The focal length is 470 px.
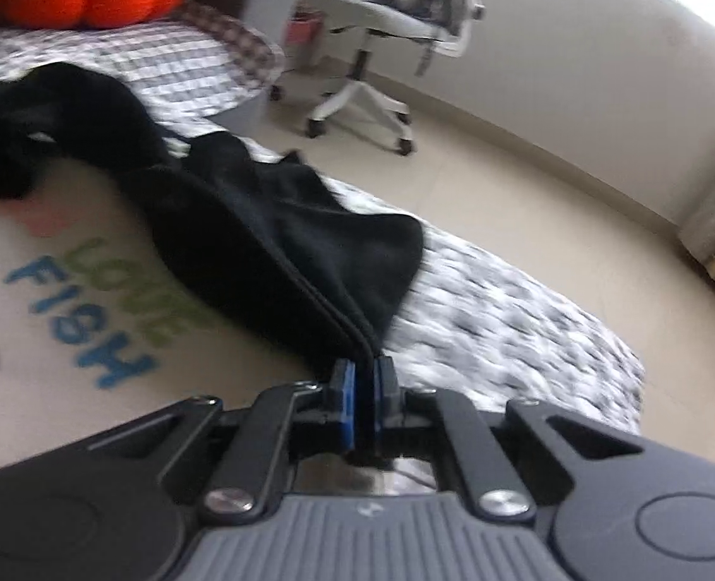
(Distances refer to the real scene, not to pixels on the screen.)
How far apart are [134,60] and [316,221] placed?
463mm

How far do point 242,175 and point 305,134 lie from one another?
1286 mm

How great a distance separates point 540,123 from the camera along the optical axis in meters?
1.95

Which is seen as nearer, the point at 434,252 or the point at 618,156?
the point at 434,252

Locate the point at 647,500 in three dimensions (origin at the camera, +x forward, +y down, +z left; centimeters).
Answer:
(5.0, 2.9, -3.9)

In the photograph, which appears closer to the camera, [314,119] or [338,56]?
[314,119]

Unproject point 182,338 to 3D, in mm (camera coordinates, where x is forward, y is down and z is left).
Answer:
(172, 19, 67)

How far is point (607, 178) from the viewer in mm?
1957

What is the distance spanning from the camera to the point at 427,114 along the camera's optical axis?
6.667 feet

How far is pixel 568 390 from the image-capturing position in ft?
0.77

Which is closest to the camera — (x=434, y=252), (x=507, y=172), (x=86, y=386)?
(x=86, y=386)

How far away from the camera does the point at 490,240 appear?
1.29 metres

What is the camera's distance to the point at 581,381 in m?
0.25

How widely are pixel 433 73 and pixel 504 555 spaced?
2.23 metres

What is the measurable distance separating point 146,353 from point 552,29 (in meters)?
2.16

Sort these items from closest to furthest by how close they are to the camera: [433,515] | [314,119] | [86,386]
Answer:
[433,515], [86,386], [314,119]

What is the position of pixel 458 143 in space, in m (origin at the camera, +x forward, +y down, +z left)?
(1.858, -0.610, -0.420)

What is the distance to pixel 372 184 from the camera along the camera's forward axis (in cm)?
130.6

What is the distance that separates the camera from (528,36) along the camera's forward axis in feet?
5.79

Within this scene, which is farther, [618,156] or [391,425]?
[618,156]

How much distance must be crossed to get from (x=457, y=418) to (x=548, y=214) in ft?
5.55

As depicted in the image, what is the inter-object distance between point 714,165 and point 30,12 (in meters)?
2.50

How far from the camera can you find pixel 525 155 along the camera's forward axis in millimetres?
2021
